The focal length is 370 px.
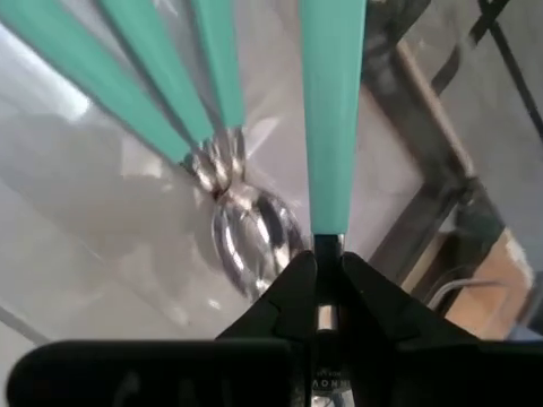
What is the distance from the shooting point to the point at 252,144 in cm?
19.4

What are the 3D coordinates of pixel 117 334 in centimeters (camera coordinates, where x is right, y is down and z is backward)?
(-7.3, 6.2, -17.6)

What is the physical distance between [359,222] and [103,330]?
6.15 inches

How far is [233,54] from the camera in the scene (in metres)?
0.179

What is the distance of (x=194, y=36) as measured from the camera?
0.171 metres

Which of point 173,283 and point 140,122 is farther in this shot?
point 173,283

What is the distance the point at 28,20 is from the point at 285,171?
0.127 m

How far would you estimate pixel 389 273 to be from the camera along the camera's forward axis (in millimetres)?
243

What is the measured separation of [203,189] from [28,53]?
8.8 centimetres

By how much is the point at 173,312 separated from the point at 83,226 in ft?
0.196

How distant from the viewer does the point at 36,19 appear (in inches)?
5.56

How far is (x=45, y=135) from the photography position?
0.151 metres

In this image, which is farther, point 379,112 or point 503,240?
point 503,240

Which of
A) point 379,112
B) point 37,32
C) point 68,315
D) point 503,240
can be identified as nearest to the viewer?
point 37,32

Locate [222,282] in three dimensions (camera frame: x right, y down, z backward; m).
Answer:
(-0.026, 0.042, -0.196)

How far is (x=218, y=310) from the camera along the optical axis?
19.6cm

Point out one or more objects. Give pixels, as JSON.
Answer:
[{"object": "teal-handled spoon", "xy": [328, 113]}]

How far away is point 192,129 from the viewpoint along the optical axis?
17.3cm
